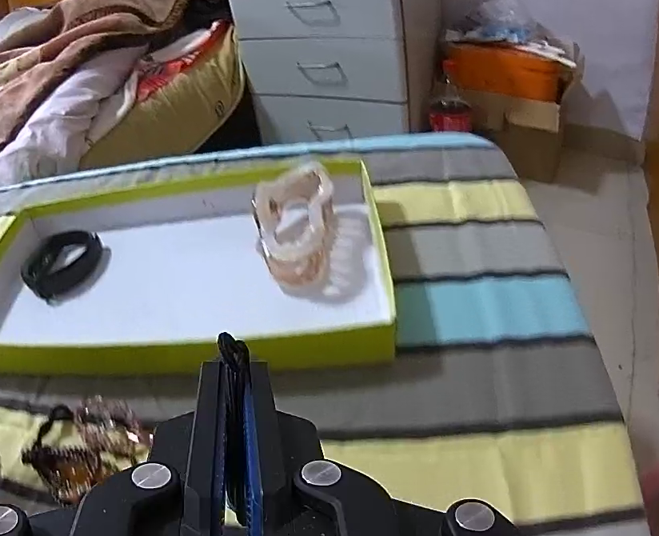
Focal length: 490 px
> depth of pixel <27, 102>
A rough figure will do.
Roughly 31 inches.
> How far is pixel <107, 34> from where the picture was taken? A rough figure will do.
It's roughly 34 inches from the lens.
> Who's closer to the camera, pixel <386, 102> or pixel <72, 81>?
Pixel <72, 81> is in front.
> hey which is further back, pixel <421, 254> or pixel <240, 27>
I think pixel <240, 27>.
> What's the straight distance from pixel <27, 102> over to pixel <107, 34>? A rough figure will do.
Approximately 9 inches.
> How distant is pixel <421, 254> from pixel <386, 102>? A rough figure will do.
30 inches
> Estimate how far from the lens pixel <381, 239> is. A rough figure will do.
I'd say 11 inches.
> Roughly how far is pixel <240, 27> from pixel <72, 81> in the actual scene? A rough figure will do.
My estimate is 16 inches.
